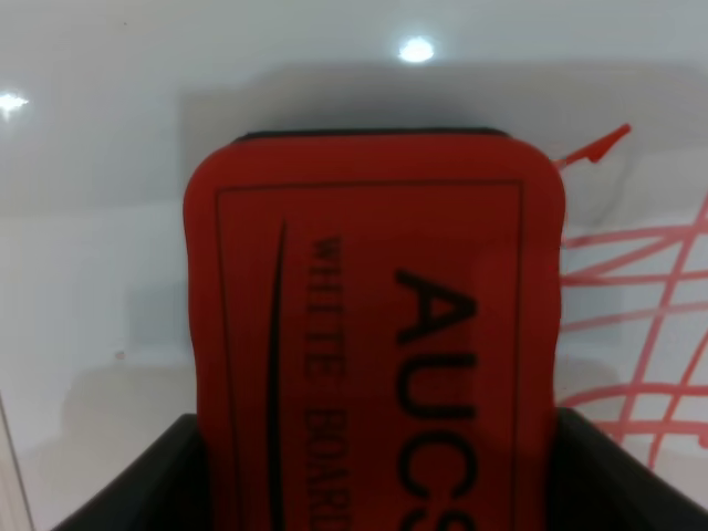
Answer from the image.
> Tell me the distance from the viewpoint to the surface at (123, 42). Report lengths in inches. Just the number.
4.4
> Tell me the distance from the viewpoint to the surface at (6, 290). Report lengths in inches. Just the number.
4.8
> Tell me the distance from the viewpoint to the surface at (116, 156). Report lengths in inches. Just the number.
4.6
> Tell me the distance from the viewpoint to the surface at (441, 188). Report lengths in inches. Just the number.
3.6
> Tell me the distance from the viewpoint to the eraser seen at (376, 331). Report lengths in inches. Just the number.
3.7
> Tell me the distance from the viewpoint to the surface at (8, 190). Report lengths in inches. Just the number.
4.7
